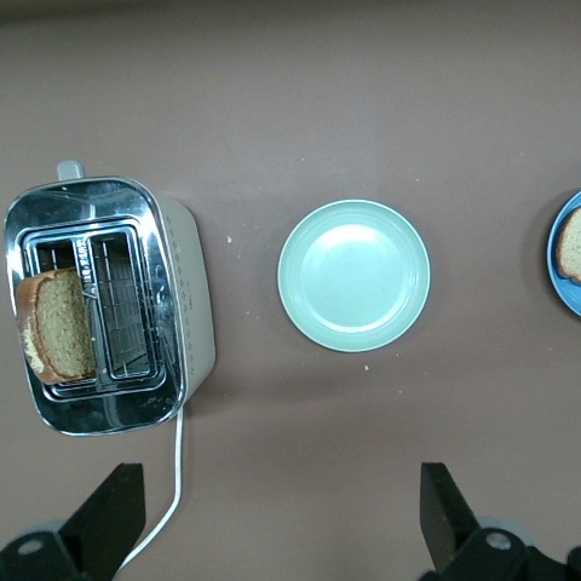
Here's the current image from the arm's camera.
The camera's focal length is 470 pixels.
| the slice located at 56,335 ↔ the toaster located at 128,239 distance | 0.109m. |
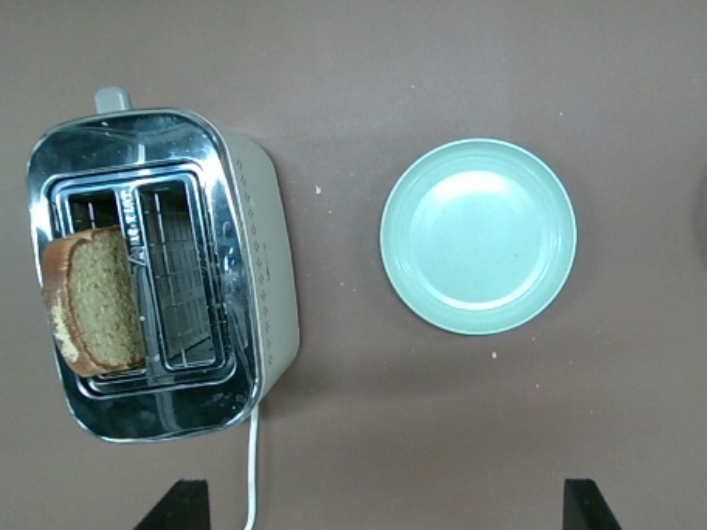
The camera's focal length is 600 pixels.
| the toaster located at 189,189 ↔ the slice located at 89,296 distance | 0.102m. |
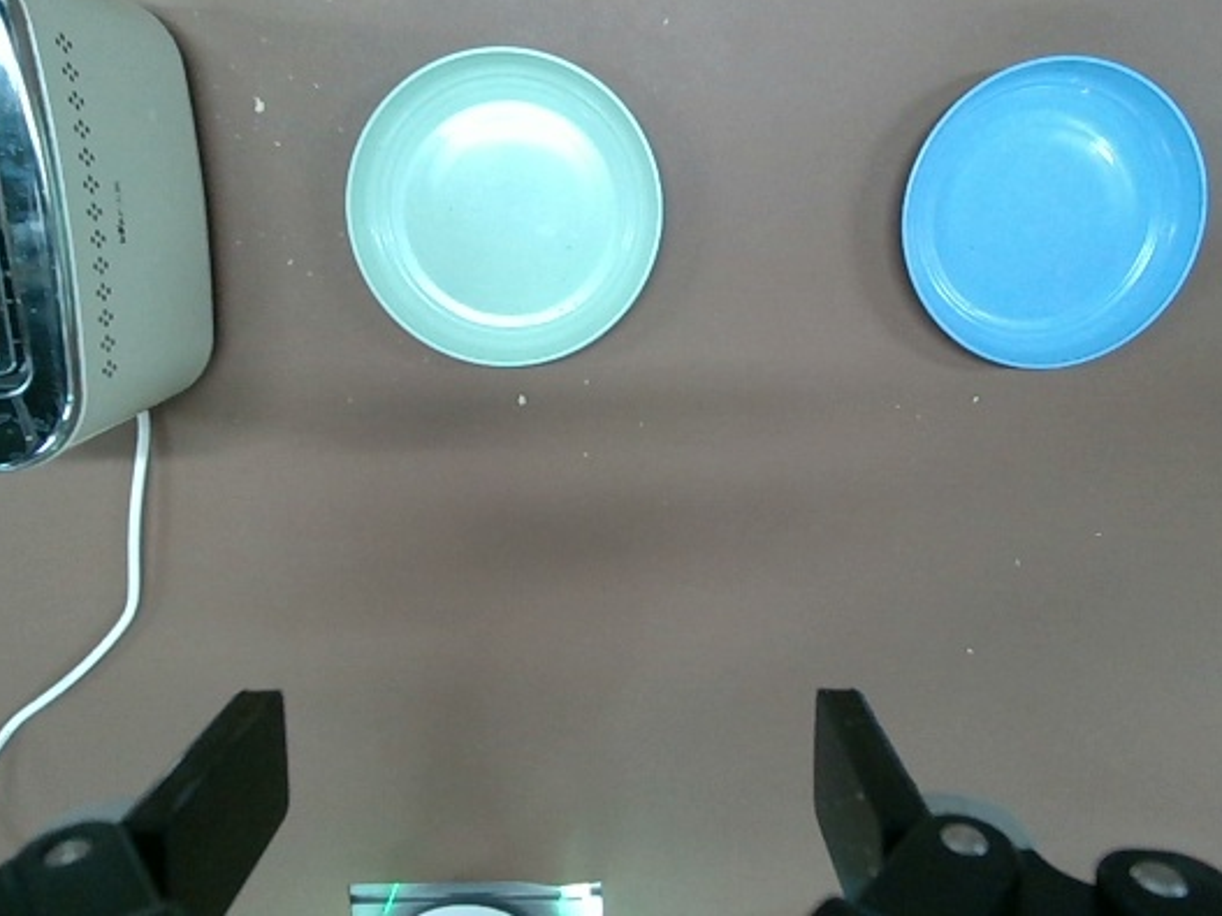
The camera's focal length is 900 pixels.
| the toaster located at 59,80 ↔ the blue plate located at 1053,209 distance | 0.572m. |
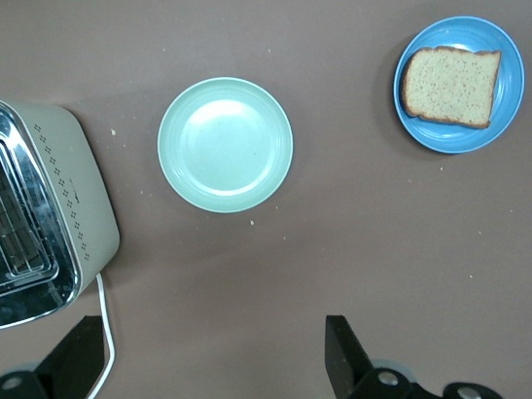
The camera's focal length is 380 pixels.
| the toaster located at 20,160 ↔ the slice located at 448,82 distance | 0.570m. |
